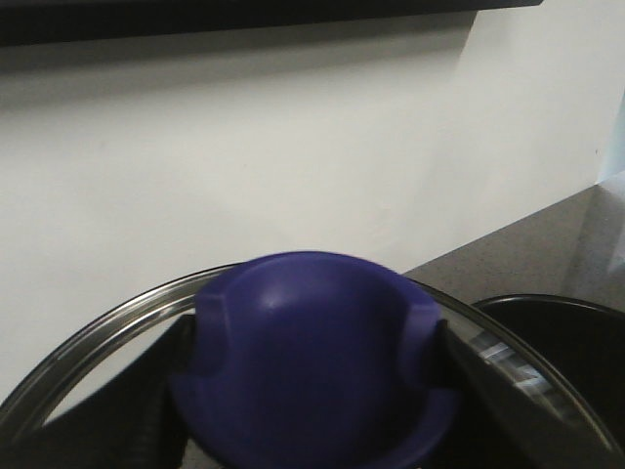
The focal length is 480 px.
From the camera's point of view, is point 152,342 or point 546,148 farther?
point 546,148

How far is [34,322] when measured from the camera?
13.28 inches

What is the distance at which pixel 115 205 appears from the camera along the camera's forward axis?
0.34 m

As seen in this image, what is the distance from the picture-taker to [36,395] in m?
0.17

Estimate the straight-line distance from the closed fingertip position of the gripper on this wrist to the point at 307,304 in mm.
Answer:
11

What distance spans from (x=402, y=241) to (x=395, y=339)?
456 mm

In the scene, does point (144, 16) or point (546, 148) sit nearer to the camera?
point (144, 16)

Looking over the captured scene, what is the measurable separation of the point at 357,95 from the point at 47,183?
0.845ft

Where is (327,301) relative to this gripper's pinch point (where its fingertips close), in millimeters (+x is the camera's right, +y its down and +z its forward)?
(4, -12, 1)

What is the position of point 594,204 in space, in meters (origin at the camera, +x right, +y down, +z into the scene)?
(0.418, -0.015, 0.723)

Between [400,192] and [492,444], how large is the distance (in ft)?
1.48

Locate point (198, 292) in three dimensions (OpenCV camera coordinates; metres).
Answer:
(-0.025, 0.017, 0.106)

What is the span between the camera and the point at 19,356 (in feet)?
1.12

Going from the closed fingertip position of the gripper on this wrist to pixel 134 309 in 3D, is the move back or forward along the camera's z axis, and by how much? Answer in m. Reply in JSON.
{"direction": "forward", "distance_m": 0.081}

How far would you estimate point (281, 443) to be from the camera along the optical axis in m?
0.10

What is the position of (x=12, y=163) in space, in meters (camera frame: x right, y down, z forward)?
(-0.179, -0.031, 0.290)

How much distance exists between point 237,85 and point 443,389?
0.995 ft

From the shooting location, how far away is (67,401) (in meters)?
0.07

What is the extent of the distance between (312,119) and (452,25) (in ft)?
0.59

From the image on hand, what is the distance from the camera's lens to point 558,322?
0.32m

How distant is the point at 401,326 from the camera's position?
0.11m

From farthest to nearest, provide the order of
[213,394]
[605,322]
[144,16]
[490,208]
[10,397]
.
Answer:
[490,208], [605,322], [144,16], [10,397], [213,394]

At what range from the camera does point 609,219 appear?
686mm

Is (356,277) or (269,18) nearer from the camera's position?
(356,277)

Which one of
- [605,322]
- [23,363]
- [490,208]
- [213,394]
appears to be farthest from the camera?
[490,208]

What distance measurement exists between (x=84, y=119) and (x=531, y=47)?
1.599 feet

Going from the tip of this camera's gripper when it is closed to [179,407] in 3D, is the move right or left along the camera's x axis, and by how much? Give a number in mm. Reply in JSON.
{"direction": "left", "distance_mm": 23}
